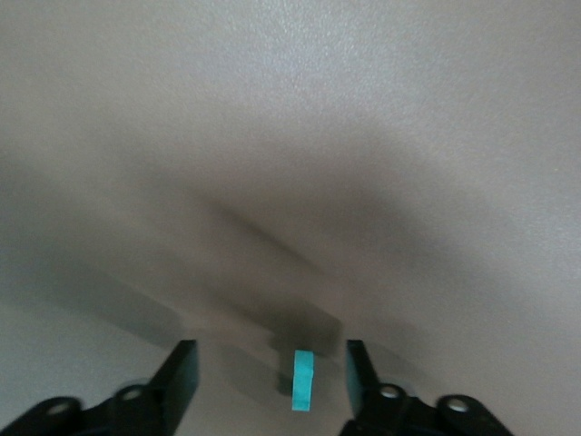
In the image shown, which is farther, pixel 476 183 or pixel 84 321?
pixel 84 321

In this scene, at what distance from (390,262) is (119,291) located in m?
0.121

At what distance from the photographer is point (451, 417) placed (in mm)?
98

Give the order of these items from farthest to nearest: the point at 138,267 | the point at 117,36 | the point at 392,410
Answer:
1. the point at 138,267
2. the point at 117,36
3. the point at 392,410

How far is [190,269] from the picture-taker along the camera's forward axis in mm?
153

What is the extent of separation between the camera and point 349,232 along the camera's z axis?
14.5 cm

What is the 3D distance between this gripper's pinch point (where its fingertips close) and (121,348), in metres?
0.072

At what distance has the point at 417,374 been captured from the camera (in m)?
0.163

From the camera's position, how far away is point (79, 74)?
133 millimetres

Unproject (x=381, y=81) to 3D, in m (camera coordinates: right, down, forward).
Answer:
(0.032, -0.051, 0.128)

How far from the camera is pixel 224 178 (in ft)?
0.463

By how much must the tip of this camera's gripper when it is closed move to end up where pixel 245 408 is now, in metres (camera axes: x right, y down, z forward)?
(-0.013, 0.030, 0.009)

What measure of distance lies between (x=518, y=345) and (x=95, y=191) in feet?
0.642

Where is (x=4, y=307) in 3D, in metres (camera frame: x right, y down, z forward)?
(-0.135, 0.040, 0.164)

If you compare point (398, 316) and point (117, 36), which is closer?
point (117, 36)

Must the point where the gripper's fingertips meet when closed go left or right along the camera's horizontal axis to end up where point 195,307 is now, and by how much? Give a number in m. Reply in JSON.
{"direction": "left", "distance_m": 0.034}

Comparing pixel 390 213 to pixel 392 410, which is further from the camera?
pixel 390 213

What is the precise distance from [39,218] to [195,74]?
9.2 cm

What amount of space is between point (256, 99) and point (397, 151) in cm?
5.7

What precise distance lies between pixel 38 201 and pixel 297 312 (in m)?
0.121

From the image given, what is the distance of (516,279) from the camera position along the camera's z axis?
147 millimetres

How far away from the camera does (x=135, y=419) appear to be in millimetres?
94

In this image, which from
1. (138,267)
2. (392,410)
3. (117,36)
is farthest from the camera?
(138,267)

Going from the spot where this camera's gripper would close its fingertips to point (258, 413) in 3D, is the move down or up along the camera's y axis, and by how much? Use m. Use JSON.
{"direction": "down", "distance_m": 0.033}

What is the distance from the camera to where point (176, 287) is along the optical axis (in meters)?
0.156

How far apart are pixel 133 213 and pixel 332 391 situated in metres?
0.123

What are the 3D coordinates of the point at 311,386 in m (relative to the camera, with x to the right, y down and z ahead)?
(0.009, 0.079, 0.168)
